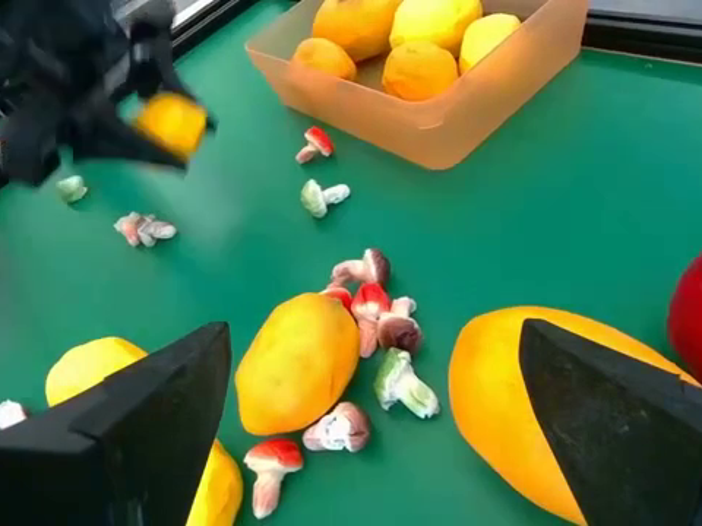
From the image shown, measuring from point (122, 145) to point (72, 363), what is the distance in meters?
0.155

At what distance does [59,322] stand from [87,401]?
0.393 meters

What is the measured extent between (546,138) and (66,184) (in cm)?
48.8

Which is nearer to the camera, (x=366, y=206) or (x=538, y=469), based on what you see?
(x=538, y=469)

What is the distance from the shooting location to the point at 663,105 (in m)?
0.325

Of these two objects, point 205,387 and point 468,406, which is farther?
point 468,406

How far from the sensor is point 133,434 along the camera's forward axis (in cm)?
6.5

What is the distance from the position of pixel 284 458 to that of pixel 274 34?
399 mm

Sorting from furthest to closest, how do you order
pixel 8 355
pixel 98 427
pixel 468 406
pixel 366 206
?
pixel 8 355
pixel 366 206
pixel 468 406
pixel 98 427

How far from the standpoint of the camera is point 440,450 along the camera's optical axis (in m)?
0.233

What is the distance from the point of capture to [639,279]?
25.5 cm

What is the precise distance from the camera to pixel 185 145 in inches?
14.08

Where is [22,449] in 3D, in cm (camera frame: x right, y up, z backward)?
(-3.3, -1.9, -4.6)

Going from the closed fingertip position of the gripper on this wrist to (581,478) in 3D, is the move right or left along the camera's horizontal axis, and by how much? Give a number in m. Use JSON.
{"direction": "right", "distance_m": 0.034}

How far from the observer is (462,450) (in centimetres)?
23.0

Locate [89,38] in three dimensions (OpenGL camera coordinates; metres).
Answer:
(-0.177, 0.152, -0.317)

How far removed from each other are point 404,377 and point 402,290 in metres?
0.067

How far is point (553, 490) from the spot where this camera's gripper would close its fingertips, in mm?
101

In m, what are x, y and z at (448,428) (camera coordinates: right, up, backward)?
(0.048, -0.082, -0.239)

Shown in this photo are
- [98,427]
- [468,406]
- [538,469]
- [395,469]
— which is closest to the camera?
[98,427]

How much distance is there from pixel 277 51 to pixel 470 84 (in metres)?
0.244

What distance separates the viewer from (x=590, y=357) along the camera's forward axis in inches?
3.36

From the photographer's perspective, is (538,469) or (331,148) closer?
(538,469)

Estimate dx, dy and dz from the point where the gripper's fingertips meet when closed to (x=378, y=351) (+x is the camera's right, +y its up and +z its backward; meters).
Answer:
(0.008, -0.033, -0.166)

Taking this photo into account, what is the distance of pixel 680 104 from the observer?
0.321 m

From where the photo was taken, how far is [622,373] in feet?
0.256

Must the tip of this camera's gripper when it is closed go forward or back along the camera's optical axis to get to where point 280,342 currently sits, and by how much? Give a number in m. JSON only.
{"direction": "forward", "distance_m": 0.127}
